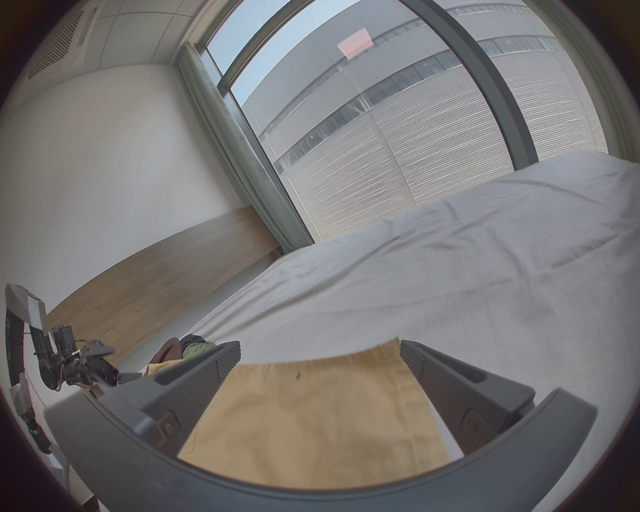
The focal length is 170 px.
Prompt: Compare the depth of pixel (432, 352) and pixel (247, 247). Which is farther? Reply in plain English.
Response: Probably pixel (247, 247).

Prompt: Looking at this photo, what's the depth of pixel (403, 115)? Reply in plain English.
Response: Its depth is about 68.7 cm.

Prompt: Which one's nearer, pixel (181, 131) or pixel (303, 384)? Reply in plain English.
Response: I'd say pixel (303, 384).

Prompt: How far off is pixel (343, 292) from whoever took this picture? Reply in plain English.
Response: It's roughly 36.4 cm from the lens.

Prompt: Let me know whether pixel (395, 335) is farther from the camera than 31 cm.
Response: No

